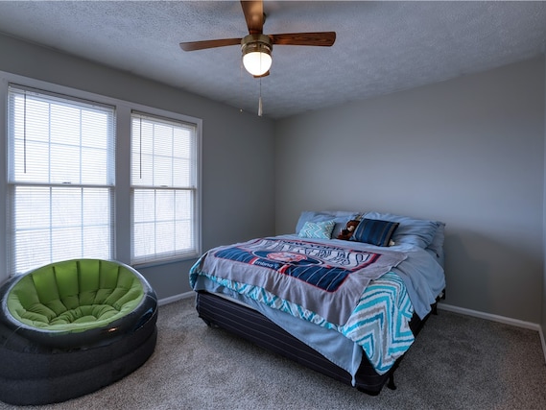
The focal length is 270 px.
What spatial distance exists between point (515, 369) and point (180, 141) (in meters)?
3.87

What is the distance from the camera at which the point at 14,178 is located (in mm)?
2246

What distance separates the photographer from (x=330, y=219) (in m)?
3.69

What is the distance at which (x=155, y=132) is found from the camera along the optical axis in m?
3.21

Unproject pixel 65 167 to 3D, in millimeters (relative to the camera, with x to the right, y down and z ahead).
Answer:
(-1989, -359, 2520)

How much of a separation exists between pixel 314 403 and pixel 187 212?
259cm

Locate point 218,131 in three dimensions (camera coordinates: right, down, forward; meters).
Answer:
(-0.79, -1.06, 3.87)

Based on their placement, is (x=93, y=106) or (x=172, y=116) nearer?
(x=93, y=106)

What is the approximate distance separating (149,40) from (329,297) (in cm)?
252

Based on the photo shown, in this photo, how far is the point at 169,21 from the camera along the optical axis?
6.75ft

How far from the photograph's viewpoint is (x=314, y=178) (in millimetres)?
4405

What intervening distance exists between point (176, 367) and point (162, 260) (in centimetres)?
147

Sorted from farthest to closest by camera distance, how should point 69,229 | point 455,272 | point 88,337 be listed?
point 455,272
point 69,229
point 88,337

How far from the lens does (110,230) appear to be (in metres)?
2.87

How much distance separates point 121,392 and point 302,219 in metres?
2.81

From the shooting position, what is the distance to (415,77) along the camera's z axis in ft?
10.2

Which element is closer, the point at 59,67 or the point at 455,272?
the point at 59,67

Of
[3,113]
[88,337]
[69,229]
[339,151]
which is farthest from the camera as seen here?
[339,151]

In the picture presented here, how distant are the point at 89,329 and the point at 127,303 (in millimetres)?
432

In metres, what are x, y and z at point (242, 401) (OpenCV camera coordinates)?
(-0.20, 1.25, 1.73)

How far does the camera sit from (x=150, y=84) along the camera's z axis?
3.13 meters

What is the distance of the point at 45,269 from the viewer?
2.24 meters

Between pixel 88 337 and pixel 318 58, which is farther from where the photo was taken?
pixel 318 58
